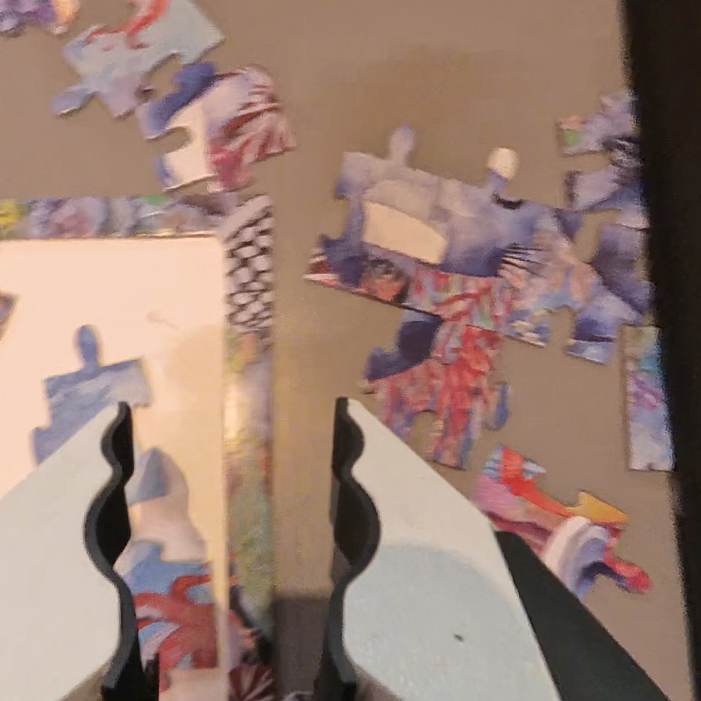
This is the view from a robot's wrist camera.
Need depth of the puzzle tray @ (247, 300) from the camera. (in centimeters) Answer: 19.9
Camera-to-point at (193, 320) range? (in centimeters) Answer: 19.4
How do the point at (502, 86) and the point at (108, 482) compare, which is closer to the camera? Answer: point at (108, 482)
Does the point at (424, 213) or the point at (359, 477) sit farther from the camera? Answer: point at (424, 213)
Estimate, in the real 3D scene, the distance from the puzzle tray @ (247, 300) to the point at (502, 86). (in centimeters) Answer: 11.4
If I'm looking through this camera, how far away is the point at (31, 151)? (in centimeters) Answer: 20.2
Guess how far the point at (100, 51) is from the lens. (in centimeters) Answer: 21.6
Say how far the point at (359, 477) is from the point at (100, 51). (in centimeters) Answer: 19.3
